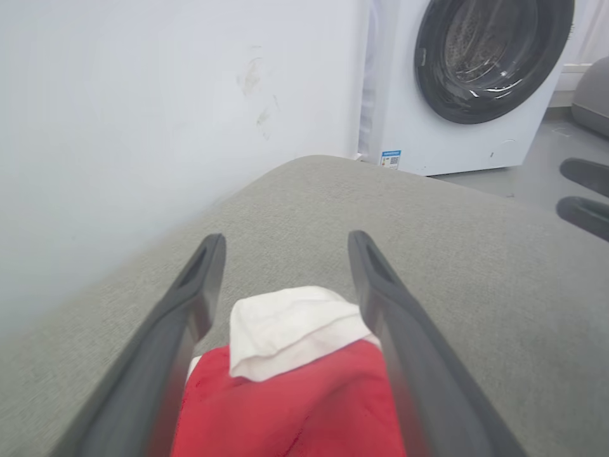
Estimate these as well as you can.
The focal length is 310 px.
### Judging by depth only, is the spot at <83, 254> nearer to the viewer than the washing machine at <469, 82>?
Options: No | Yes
Yes

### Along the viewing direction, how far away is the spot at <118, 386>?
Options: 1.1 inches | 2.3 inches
2.3 inches

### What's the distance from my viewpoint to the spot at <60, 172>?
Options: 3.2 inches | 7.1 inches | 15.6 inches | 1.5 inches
15.6 inches

